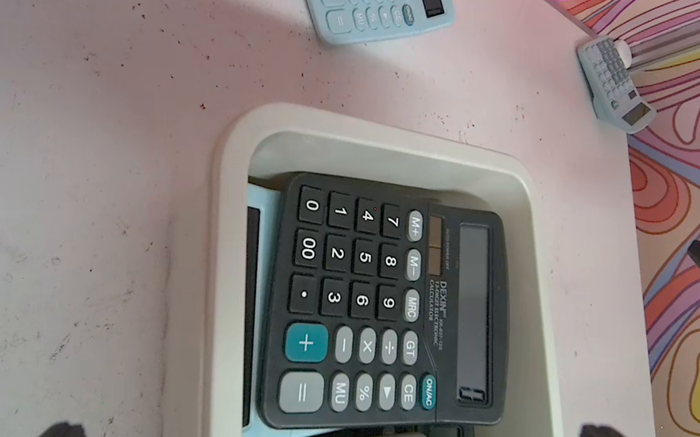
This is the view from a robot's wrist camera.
In the depth comparison of the point at (637, 14) and the point at (28, 1), the closer one is the point at (28, 1).
The camera is separated from the point at (581, 147) by 0.651 meters.
Relative to the camera, the point at (218, 3) sits at a depth of 0.334 meters.
In camera coordinates, the point at (312, 392) has a depth of 0.232 meters.
Seen from the camera, of the point at (210, 100) and the point at (1, 47) the further one is the point at (210, 100).
The vector from the point at (581, 147) to the point at (1, 47) has a length of 0.655 meters.
The direct distance between the point at (210, 100) and the point at (218, 3) works out to 0.071 meters.
